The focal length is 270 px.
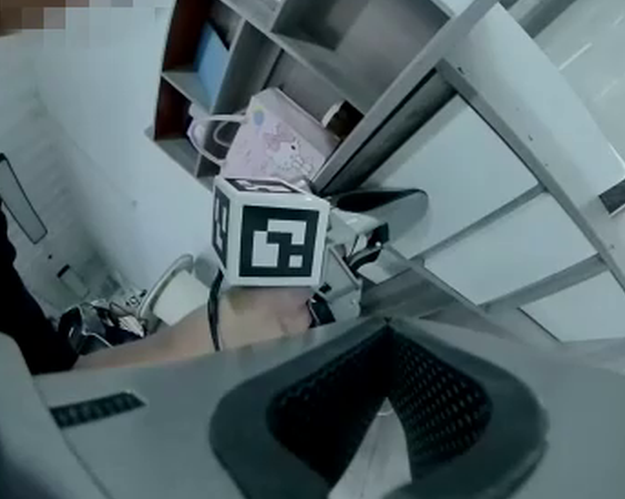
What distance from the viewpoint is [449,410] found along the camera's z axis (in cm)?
7.5

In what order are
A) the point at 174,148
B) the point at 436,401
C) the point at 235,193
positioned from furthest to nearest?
the point at 174,148
the point at 235,193
the point at 436,401

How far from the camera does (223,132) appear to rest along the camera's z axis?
31.02 inches

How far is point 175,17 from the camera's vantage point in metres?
0.536

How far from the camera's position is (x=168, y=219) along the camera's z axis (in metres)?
1.657

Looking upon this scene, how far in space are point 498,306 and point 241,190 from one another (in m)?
0.393

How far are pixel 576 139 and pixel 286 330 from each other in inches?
28.02

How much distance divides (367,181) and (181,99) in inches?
33.97

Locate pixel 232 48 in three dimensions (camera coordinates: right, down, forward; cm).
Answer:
(-20.6, -42.8, 52.3)

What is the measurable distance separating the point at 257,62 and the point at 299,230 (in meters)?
0.650

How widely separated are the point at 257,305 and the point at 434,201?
199 mm

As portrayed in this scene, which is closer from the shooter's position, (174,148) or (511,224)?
(511,224)

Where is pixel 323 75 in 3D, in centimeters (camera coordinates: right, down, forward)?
(0.6, -34.0, 48.0)

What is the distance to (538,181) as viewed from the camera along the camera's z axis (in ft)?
0.641

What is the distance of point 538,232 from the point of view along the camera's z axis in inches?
9.26

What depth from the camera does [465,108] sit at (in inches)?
7.21

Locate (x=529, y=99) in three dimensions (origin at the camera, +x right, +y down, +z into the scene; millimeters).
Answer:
(449, -309, 400)

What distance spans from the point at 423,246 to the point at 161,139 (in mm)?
1003

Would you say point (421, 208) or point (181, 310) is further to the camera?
point (181, 310)

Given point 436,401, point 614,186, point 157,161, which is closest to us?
point 436,401

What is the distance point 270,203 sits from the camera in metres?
0.188

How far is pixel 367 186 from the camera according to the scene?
29.8cm

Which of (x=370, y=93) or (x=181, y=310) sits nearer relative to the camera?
(x=370, y=93)
